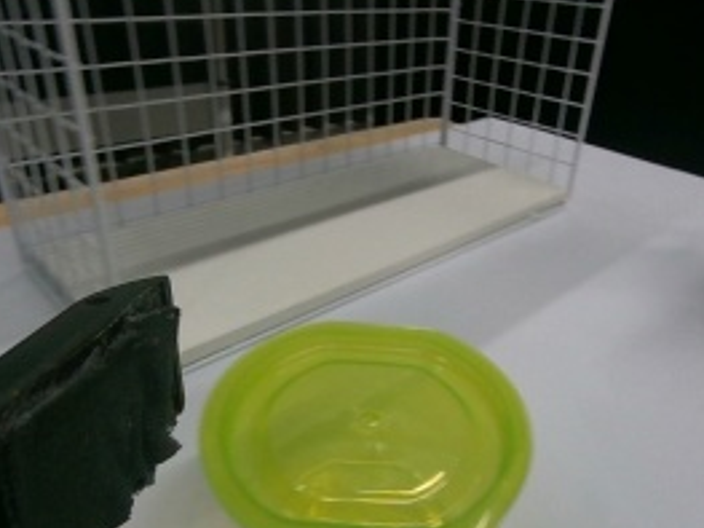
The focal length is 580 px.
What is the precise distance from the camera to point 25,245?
38.4 cm

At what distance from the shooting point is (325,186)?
1.610ft

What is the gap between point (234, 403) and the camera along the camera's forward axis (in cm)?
19.5

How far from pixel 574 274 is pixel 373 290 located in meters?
0.15

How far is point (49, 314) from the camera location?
33.7cm

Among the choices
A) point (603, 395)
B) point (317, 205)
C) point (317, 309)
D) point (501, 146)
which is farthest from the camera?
point (501, 146)

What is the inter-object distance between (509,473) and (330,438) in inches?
2.24

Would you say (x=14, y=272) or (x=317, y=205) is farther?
(x=317, y=205)

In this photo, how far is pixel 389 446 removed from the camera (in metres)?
0.18

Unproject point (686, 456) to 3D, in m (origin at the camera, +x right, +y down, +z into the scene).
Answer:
(0.154, 0.089, 0.250)

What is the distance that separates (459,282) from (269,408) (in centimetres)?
21.8

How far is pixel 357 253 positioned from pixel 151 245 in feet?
0.44

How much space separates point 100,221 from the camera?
24.2 cm

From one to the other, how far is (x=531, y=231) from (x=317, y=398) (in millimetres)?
313

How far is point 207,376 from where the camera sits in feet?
0.97

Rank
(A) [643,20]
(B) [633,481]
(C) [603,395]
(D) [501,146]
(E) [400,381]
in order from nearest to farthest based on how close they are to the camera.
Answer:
1. (E) [400,381]
2. (B) [633,481]
3. (C) [603,395]
4. (D) [501,146]
5. (A) [643,20]

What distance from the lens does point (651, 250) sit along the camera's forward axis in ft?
1.44

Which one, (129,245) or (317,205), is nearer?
(129,245)

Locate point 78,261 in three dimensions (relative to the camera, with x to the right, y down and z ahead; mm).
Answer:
(-164, -1, 368)

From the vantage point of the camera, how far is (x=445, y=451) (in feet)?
0.58

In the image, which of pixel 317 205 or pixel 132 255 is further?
pixel 317 205

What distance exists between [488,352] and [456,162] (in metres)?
0.29

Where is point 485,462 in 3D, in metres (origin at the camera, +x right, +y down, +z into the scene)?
(0.041, 0.061, 0.174)
